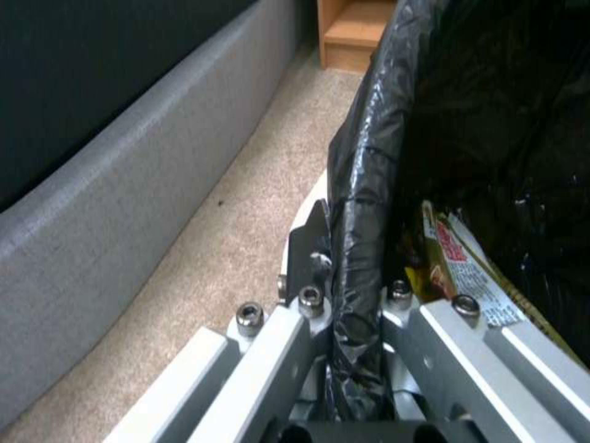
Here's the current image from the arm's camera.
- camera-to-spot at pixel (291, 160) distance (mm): 610
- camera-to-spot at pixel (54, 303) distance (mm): 361
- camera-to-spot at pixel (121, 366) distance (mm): 410
